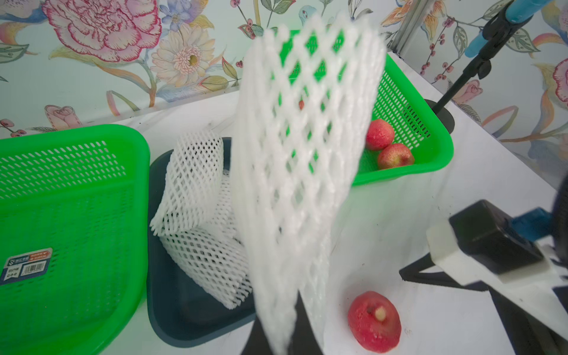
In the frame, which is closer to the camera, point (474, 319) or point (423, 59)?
point (474, 319)

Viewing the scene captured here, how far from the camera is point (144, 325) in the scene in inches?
10.00

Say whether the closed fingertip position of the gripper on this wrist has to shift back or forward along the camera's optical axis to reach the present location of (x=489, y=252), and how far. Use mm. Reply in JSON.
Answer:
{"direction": "forward", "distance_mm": 25}

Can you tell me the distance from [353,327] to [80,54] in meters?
0.57

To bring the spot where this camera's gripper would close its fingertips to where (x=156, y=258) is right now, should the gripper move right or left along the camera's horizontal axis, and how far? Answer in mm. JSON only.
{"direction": "left", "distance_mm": 153}

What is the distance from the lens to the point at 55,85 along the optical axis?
35.7 centimetres

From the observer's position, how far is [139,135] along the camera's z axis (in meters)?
0.28

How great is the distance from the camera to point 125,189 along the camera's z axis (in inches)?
13.28

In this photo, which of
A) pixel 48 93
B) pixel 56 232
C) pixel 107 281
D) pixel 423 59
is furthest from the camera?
pixel 423 59

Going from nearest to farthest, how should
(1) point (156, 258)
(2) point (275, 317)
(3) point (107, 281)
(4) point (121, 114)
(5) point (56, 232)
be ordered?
(2) point (275, 317) → (1) point (156, 258) → (3) point (107, 281) → (5) point (56, 232) → (4) point (121, 114)

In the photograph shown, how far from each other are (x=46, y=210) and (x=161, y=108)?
0.26 metres

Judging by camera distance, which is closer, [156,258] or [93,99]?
[156,258]

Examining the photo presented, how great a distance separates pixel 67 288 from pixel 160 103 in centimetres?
35.8

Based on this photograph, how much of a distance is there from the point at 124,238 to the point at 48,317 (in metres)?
0.11

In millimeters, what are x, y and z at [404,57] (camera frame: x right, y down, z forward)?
(413, -361, 663)

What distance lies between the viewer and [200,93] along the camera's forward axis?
0.49 m

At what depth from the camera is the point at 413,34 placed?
0.62 meters

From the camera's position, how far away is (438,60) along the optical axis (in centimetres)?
58.2

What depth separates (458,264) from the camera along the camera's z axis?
12.7 cm

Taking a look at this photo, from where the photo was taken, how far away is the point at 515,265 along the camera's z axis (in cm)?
12.0

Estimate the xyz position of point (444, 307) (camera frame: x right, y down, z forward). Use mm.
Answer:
(237, 184, 288)

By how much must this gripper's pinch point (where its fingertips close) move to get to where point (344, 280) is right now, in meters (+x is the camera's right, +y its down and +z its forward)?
(0.094, 0.100, 0.200)

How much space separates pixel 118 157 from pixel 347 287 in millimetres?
394

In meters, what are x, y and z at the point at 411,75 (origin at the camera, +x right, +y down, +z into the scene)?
(0.372, -0.258, 0.566)

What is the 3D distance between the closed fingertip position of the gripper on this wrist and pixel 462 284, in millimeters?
126

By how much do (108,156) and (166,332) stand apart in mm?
253

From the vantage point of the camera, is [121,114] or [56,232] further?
[121,114]
